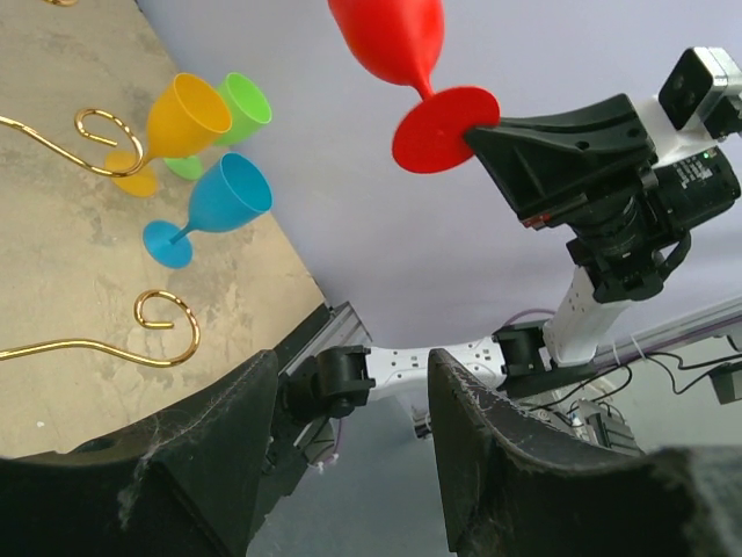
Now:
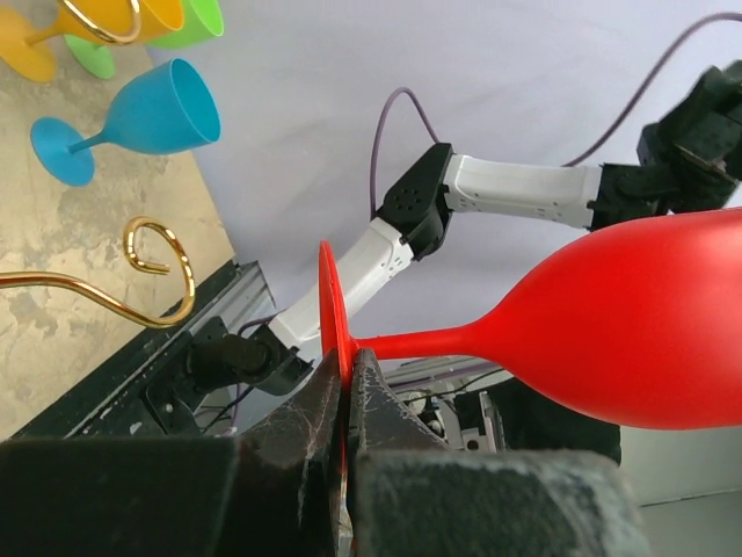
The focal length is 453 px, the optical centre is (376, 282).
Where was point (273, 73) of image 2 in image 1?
[327, 136]
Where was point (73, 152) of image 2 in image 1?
[174, 242]
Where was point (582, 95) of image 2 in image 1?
[624, 73]
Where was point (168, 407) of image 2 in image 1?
[271, 439]
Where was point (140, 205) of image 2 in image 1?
[233, 273]
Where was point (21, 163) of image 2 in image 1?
[137, 259]
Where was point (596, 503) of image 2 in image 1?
on the gripper
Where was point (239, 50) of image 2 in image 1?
[297, 125]
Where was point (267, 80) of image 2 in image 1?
[323, 143]
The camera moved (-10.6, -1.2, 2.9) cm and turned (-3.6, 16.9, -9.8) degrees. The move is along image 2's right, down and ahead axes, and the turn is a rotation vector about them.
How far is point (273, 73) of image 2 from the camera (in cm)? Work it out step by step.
Match in image 1: (327, 136)
Lens distortion: small
Without the rotation = (327, 136) rotated by (3.6, -16.9, 9.8) degrees = (213, 73)
Shift in x = 213 - 273 = -60 px
Pixels from centre = 213 - 376 = -163 px
Depth = (focal length · move right - pixels from centre · move ahead) / shift = (453 · (-10.6) - (-163) · 2.9) / (-60) = (-4801.8 - (-472.7)) / (-60) = -4329.1 / (-60) = 72.2 cm
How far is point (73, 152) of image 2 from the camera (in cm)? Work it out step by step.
Match in image 1: (174, 242)
Lens distortion: small
Without the rotation = (174, 242) rotated by (3.6, -16.9, 9.8) degrees = (-4, 147)
Shift in x = -4 - 73 = -77 px
Pixels from centre = -4 - 376 = -380 px
Depth = (focal length · move right - pixels from centre · move ahead) / shift = (453 · (-10.6) - (-380) · 2.9) / (-77) = (-4801.8 - (-1102)) / (-77) = -3699.8 / (-77) = 48.0 cm
